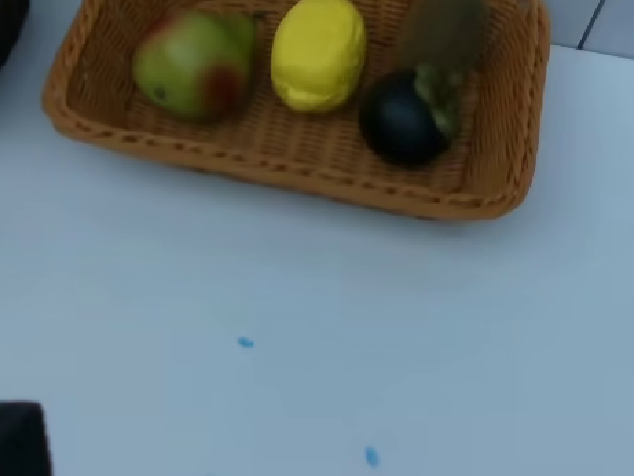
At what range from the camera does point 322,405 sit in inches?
19.35

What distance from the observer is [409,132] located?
0.53 meters

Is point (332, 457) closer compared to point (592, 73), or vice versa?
point (332, 457)

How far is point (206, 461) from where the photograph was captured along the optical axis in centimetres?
47.3

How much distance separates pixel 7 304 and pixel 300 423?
0.633 ft

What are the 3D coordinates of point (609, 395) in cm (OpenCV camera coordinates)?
(17.8, 9.5, 50.3)

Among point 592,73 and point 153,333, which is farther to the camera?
point 592,73

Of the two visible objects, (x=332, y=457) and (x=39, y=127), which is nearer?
(x=332, y=457)

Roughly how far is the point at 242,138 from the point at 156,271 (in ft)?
0.38

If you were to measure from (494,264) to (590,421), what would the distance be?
0.11 metres

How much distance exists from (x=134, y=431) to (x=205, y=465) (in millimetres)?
46

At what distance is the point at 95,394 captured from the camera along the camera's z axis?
489 mm

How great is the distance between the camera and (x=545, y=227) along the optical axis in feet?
1.83

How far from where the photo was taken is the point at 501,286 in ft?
1.75

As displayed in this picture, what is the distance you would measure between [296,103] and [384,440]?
229 millimetres

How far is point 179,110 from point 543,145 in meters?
0.26

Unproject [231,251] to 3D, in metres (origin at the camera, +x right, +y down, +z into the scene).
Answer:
(-0.055, 0.008, 0.538)

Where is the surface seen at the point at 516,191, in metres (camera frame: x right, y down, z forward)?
(0.121, -0.028, 0.501)

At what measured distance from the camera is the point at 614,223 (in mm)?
563

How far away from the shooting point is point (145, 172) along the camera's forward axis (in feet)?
1.85

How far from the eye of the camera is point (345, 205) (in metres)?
0.56
